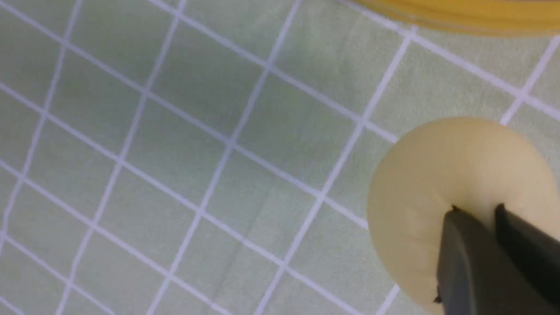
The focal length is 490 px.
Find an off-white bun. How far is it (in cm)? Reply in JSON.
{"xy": [461, 162], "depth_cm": 11.2}
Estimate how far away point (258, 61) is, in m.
0.22
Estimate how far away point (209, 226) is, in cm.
23.9
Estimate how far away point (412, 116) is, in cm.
20.2
